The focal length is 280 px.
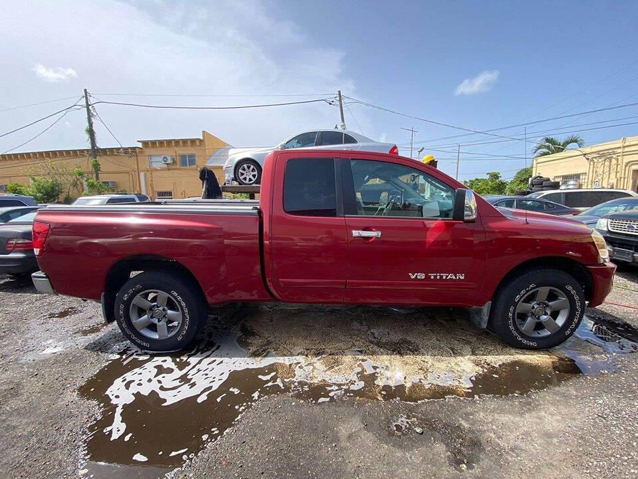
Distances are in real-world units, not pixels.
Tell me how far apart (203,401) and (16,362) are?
2153 mm

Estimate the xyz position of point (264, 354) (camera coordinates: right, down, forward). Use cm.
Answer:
(-55, 115, 284)

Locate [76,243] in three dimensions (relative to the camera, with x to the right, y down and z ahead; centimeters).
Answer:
(-229, 3, 267)

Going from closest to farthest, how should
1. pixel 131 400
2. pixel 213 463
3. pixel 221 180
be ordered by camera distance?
pixel 213 463
pixel 131 400
pixel 221 180

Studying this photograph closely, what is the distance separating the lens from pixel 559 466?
1712 mm

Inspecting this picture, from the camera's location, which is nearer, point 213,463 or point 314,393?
point 213,463

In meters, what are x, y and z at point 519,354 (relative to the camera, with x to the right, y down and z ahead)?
(2.01, 1.16, 2.83)

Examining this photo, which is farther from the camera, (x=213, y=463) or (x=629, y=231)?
(x=629, y=231)

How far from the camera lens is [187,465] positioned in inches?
68.2

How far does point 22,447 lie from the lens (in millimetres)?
1851

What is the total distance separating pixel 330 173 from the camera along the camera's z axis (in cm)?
273

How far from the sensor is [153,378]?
2.53 meters

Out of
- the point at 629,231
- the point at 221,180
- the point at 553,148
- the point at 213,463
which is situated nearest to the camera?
the point at 213,463

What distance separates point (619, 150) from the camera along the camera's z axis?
66.5 feet

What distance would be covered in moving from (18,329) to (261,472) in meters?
3.80

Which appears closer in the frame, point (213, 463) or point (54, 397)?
point (213, 463)

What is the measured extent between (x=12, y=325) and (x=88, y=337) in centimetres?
125

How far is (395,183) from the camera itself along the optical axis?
2787 mm

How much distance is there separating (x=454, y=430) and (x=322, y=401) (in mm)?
948

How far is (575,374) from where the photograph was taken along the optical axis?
2543 millimetres

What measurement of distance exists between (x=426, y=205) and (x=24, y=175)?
39.3 meters

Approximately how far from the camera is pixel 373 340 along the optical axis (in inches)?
121

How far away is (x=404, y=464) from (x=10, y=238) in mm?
6404
